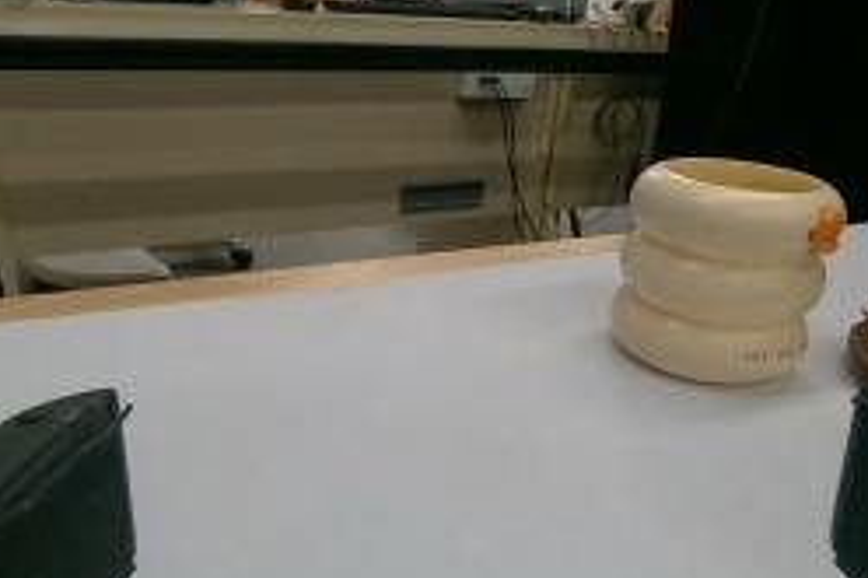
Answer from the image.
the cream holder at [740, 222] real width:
9.7 cm
